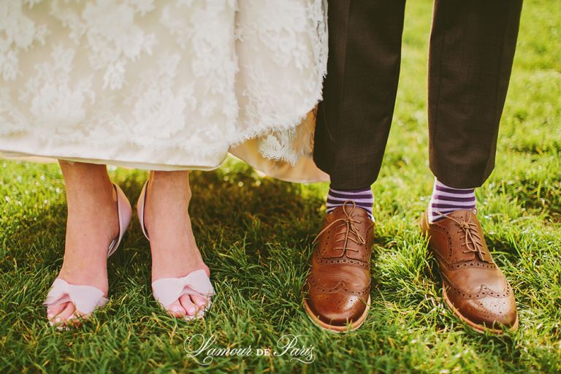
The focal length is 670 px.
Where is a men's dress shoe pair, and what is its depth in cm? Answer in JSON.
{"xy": [448, 250], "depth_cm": 110.7}
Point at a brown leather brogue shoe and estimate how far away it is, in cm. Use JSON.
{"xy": [340, 270], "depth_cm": 107.5}
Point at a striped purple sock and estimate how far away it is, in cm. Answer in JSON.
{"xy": [449, 200], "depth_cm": 114.9}
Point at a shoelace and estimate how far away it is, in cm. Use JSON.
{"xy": [348, 229], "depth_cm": 112.4}
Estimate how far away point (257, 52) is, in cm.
102.8
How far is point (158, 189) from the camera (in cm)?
110.0
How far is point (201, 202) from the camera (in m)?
1.370
